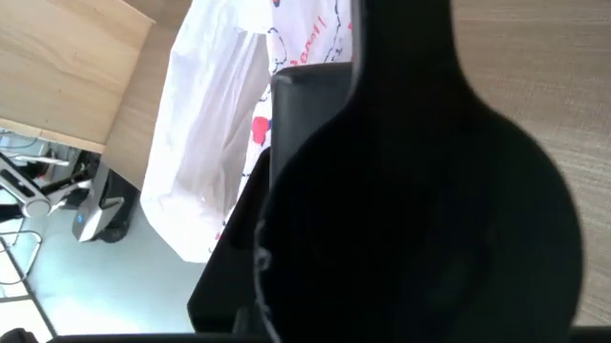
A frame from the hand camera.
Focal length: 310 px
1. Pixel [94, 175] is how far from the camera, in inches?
68.4 in.
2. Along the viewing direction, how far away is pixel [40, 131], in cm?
60.3 cm.
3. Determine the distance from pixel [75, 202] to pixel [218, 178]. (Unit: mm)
1810 mm.
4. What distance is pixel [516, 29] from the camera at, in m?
0.299 m.
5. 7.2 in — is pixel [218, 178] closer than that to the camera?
No.
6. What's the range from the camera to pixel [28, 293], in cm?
229.6 cm.
